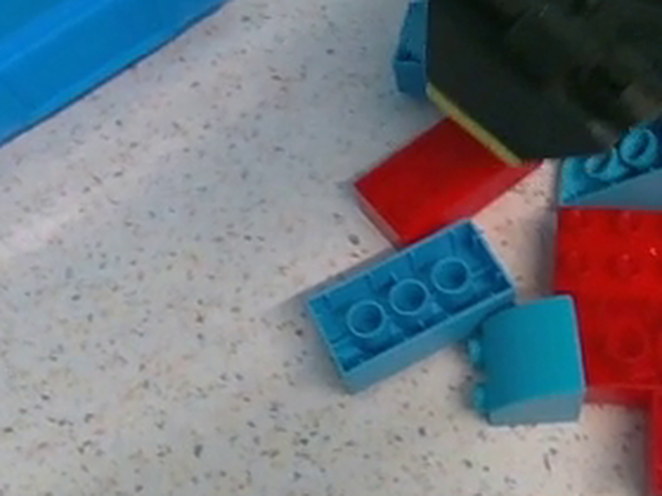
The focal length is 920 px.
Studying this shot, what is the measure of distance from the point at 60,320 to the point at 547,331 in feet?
0.60

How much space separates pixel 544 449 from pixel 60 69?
0.762 feet

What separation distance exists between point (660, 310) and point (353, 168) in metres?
0.13

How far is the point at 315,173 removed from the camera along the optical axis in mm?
364

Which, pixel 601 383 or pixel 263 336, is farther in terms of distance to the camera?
pixel 263 336

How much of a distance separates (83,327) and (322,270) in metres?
0.09

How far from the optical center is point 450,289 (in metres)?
0.31

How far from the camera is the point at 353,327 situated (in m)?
0.31

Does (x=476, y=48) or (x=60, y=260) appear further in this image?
(x=60, y=260)

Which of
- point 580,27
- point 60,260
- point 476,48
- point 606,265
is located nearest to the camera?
point 580,27

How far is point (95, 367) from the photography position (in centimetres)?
34.2

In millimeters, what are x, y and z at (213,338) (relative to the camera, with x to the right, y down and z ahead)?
(-43, 33, 338)

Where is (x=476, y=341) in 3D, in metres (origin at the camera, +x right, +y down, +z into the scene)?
(0.048, 0.031, 0.306)

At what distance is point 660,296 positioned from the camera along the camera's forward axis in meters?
0.29

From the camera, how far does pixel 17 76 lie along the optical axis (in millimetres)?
354

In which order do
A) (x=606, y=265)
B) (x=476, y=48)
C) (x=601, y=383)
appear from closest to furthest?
(x=476, y=48), (x=601, y=383), (x=606, y=265)

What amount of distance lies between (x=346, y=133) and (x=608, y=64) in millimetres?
179

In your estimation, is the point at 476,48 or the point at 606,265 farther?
the point at 606,265

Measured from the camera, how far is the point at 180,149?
0.38 m

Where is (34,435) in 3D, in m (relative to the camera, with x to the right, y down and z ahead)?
(-0.107, 0.068, 0.333)

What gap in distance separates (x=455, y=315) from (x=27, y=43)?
19.1 cm

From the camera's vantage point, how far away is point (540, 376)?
11.11 inches

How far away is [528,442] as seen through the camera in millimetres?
301
